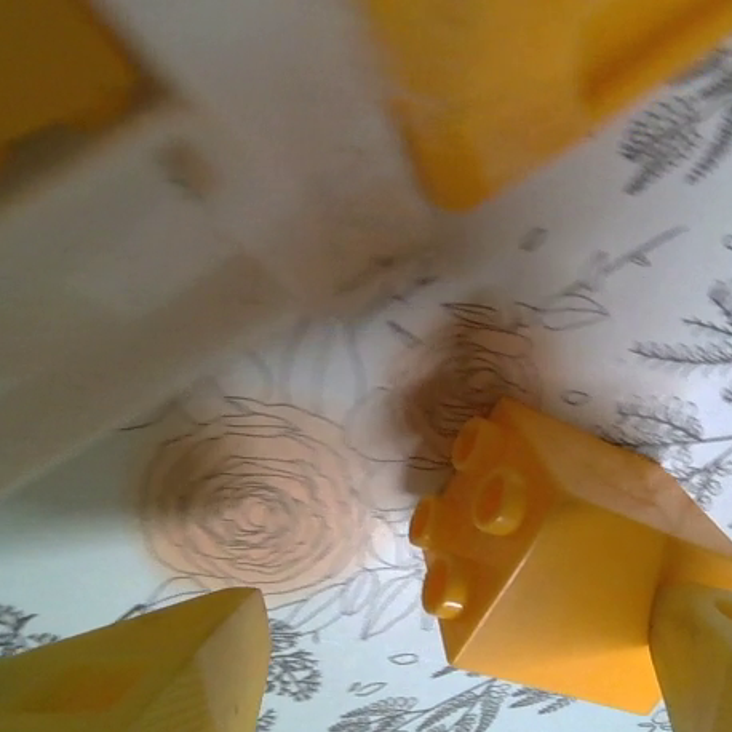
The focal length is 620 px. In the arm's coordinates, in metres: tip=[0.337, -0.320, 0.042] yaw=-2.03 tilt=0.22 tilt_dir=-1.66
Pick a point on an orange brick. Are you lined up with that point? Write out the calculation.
Orange brick: at (568, 560)
Where the gripper would land: (464, 612)
Error right in the picture ≈ 0.013 m
Error up in the picture ≈ 0.013 m
Picture right, in the arm's axes = (cos(yaw), sin(yaw)) = (cos(-2.03), sin(-2.03)) = (-0.443, -0.896)
Picture up, in the arm's axes = (-sin(yaw), cos(yaw)) = (0.896, -0.443)
Move = error right × picture right + error up × picture up = 0.013 × (-0.443, -0.896) + 0.013 × (0.896, -0.443) = (0.006, -0.017) m
Goal = tip + move = (0.337, -0.320) + (0.006, -0.017) = (0.343, -0.337) m
Length of the move = √(0.006² + (-0.017)²) = 0.018 m
Lined up (within 0.02 m)? 0.018 < 0.02, so yes
